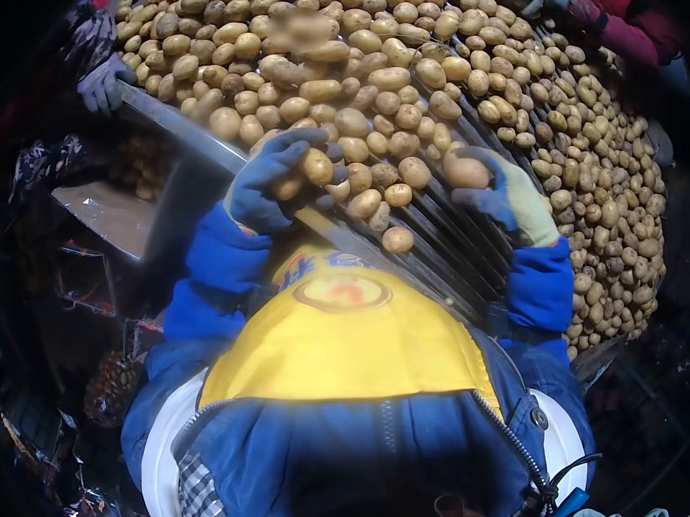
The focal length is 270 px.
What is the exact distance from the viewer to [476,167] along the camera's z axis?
0.989 feet

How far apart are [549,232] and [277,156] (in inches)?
12.81

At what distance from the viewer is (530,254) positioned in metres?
0.267

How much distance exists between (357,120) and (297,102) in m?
0.086

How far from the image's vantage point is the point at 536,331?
288mm

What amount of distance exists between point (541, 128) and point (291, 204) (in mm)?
484

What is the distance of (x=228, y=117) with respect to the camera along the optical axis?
0.307 metres

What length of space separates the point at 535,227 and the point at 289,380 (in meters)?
0.310

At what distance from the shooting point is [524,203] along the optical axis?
10.43 inches

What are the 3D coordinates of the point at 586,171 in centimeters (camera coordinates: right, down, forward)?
(51.0, -21.1, 37.2)

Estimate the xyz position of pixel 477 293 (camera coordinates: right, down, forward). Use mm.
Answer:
(276, 69, 501)

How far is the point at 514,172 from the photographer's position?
0.895ft

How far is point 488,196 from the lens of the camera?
290 mm

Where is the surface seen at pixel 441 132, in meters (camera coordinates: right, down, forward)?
(0.144, -0.201, 0.361)

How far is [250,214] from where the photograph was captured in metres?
0.275

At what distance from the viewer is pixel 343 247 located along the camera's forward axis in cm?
44.1

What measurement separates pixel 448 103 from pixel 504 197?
17.4cm
